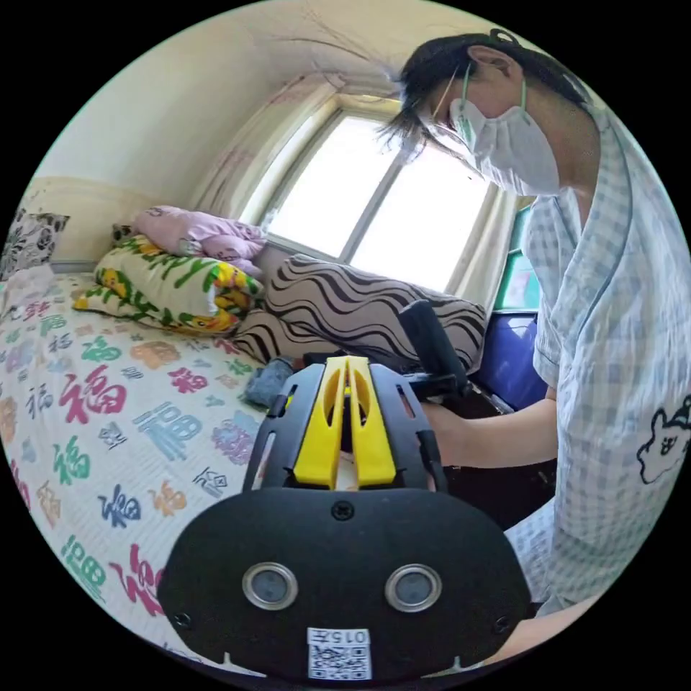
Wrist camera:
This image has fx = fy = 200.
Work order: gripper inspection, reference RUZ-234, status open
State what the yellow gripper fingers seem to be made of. The yellow fingers seem to be made of plastic.
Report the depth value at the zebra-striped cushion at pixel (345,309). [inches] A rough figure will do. around 35in
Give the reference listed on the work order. The work order's reference is RUZ-234.
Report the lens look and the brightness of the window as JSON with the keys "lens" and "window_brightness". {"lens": "fisheye, circular image with black corners", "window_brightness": "overexposed"}
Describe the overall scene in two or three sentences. A person wearing a face mask and a pale checked outfit leans over beside a bed in a bright room. The bed has a cover printed with colourful Chinese characters, and pillows and a wavy-striped cushion lie near the window. A black device with yellow fingers fills the lower foreground.
